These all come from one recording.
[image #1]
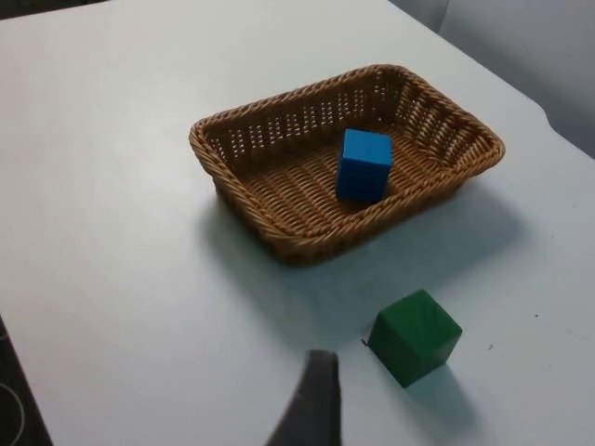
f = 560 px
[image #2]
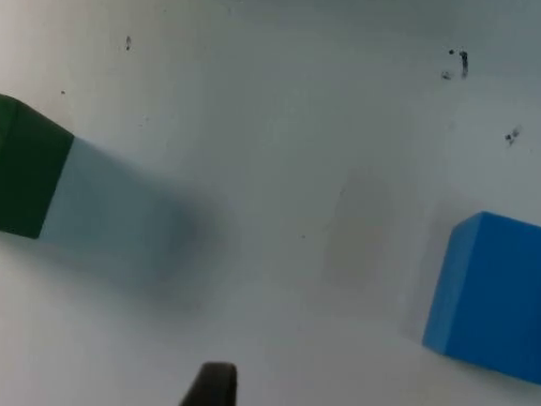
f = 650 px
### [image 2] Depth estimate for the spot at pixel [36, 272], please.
28.6 cm

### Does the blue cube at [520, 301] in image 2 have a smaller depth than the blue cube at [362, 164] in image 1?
yes

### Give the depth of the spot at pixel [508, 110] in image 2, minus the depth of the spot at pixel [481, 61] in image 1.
-62.9 cm

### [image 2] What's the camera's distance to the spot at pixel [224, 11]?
30.0 cm

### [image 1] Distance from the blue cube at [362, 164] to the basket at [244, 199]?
13.6 cm

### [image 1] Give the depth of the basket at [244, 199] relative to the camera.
50.1 cm

